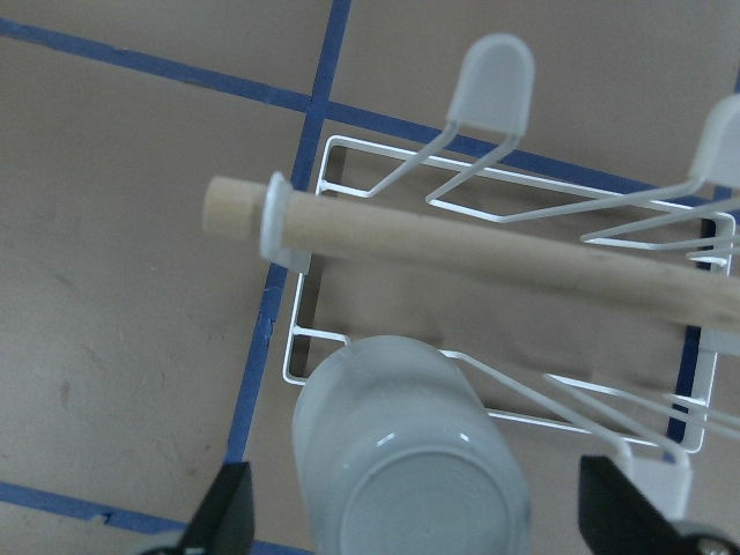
How much do I need to move up or down, in my own frame, to center the gripper on the wooden dowel located at 325,226? Roughly is fine. Spell it out. -> Seven centimetres up.
Say whether the wooden dowel located at 325,226 is left of the gripper. -> Yep.
what is distance of the wooden dowel located at 325,226 to the camera
Roughly is fine. Spell it out. -> Twelve centimetres.
